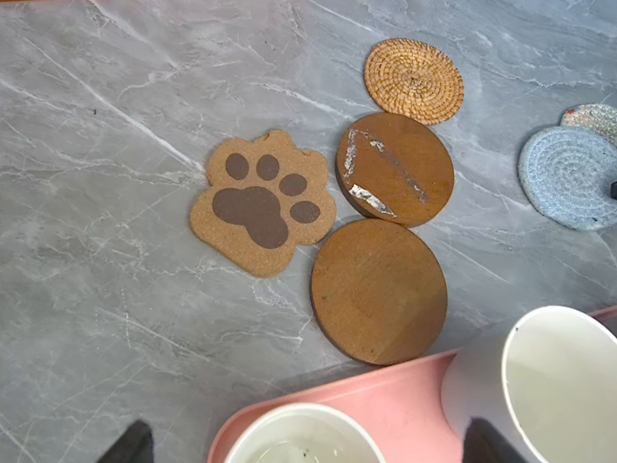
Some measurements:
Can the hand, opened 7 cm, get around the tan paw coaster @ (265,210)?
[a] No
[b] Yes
a
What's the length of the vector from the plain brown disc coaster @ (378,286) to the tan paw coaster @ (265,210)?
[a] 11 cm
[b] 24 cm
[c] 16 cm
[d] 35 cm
a
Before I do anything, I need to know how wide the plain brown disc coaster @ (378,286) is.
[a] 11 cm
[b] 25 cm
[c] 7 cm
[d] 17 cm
a
